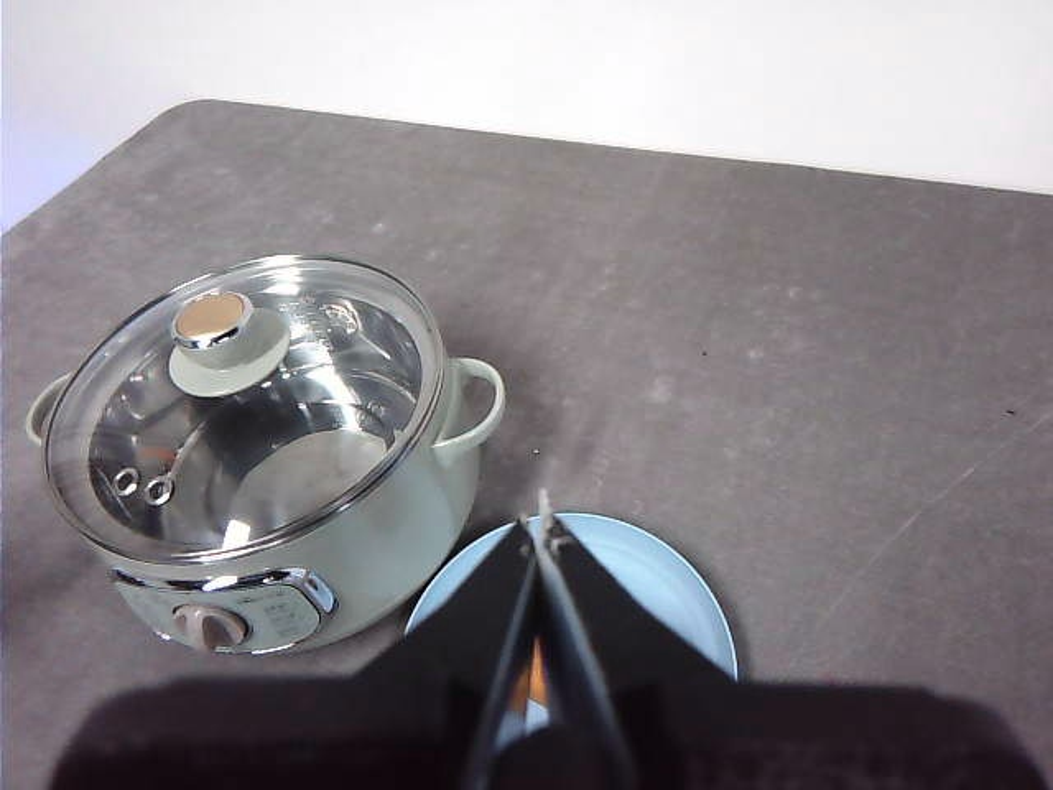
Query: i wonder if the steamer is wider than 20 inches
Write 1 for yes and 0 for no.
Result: 0
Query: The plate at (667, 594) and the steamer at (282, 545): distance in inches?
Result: Approx. 9.4 inches
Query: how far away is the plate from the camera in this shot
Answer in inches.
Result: Approx. 18.7 inches
